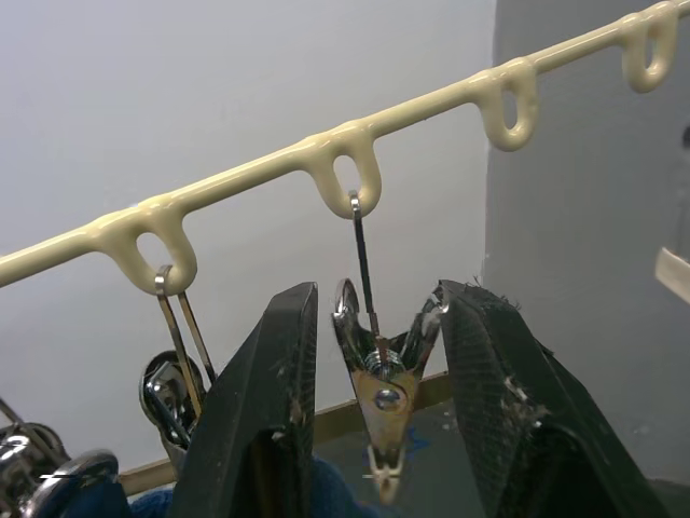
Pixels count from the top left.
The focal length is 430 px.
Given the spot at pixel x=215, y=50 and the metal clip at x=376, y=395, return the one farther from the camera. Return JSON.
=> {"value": "spot at pixel x=215, y=50"}
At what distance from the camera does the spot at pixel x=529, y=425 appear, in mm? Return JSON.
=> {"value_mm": 61}
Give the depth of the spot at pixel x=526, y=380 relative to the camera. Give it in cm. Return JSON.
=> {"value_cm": 6.5}
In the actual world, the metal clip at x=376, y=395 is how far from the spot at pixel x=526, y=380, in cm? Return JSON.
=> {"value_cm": 4.7}
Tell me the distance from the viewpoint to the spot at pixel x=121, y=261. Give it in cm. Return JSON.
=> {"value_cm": 10.8}
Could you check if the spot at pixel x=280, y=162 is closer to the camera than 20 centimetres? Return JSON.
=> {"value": true}
